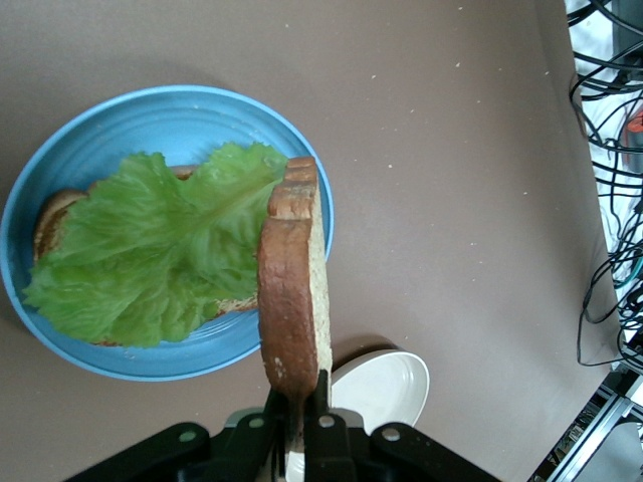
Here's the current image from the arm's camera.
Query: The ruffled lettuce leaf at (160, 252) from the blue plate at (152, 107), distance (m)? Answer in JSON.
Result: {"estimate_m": 0.079}
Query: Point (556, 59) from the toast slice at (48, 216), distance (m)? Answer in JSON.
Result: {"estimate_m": 0.473}
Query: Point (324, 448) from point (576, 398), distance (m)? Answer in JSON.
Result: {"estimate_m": 1.191}
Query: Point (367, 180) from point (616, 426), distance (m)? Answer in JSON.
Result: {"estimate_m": 1.857}
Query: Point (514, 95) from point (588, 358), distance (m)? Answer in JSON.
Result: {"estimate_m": 0.816}
